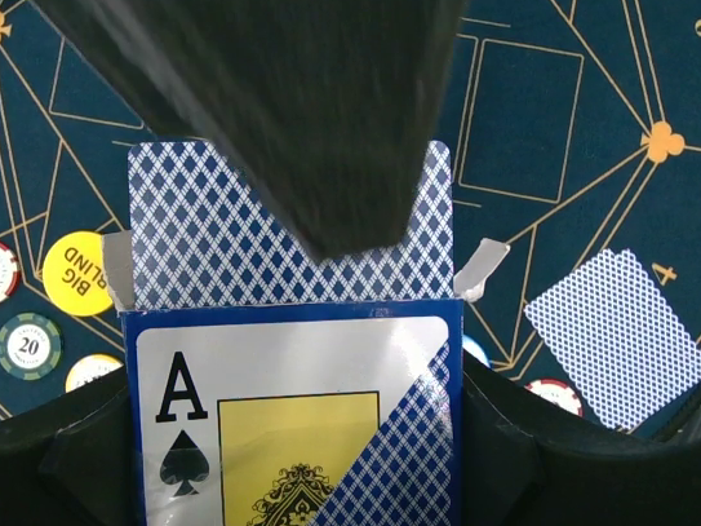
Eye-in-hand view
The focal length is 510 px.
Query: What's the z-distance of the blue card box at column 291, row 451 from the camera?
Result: Maybe 96 mm.
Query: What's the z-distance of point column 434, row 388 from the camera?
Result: Maybe 98 mm.
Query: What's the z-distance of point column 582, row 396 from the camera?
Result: Maybe 296 mm.
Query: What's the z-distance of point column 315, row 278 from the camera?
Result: Maybe 98 mm.
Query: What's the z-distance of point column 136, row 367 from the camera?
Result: Maybe 91 mm.
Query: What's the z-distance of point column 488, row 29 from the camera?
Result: Maybe 306 mm.
